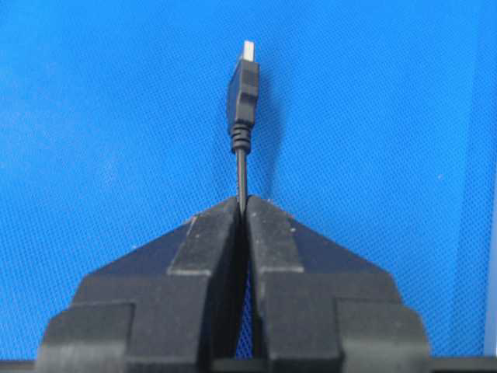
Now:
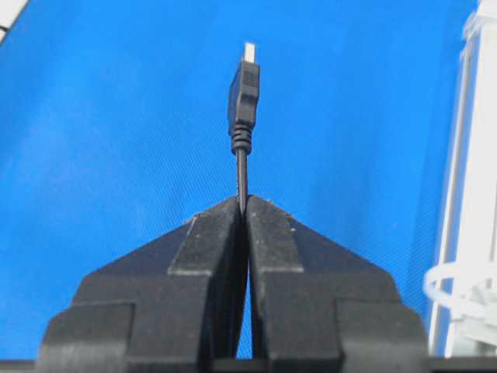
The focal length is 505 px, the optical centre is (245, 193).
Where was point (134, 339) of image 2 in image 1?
on the gripper
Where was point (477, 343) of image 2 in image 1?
out of view
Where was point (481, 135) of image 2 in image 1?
out of view
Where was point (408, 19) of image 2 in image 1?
out of view
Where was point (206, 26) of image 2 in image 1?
out of view
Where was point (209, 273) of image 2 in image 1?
on the gripper
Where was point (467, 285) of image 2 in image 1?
out of view
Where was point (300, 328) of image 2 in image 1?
on the gripper
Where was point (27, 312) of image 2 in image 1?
out of view
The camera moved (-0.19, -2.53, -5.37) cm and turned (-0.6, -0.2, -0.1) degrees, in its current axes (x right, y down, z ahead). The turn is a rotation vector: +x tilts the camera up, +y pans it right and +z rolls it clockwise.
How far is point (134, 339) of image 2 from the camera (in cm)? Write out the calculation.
Match in image 1: it moves with the camera, so can't triangulate
Depth by eye ≈ 7.7 cm
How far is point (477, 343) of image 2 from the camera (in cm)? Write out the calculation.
Match in image 1: out of view, so can't triangulate
Depth by eye ≈ 18.8 cm
